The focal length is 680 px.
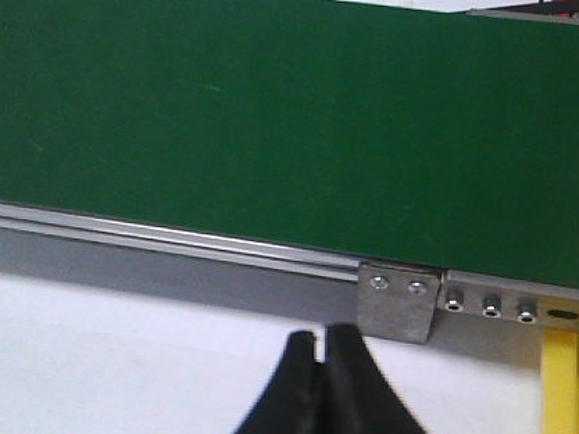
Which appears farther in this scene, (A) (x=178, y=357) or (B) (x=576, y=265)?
(A) (x=178, y=357)

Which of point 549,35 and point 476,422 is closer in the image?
point 476,422

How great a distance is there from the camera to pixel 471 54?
331 mm

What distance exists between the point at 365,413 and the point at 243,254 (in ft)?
0.677

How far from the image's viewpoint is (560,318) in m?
0.272

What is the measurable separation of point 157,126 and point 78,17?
0.088 metres

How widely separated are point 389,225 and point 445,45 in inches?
4.30

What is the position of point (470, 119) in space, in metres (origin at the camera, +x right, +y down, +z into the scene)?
(0.083, -0.045, 0.310)

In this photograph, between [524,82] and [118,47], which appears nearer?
[524,82]

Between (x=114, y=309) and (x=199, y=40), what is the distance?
0.141 m

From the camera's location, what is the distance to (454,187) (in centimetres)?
29.1

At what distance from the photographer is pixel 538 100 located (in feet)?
1.030

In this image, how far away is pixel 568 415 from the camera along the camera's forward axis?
10.99 inches

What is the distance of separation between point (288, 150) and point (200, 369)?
0.112 m

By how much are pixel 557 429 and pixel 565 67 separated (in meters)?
0.167

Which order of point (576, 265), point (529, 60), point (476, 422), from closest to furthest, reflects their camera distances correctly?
point (576, 265), point (476, 422), point (529, 60)

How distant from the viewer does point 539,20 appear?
0.341m

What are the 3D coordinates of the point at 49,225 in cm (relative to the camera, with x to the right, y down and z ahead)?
(-10.4, 0.3, 30.3)

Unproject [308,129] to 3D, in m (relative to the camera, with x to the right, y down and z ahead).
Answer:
(0.009, -0.040, 0.312)

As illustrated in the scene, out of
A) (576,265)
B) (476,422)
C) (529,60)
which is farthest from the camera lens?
(529,60)

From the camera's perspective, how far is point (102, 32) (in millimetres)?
350

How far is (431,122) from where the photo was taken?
0.310 metres

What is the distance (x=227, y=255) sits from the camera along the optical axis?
29.1 centimetres
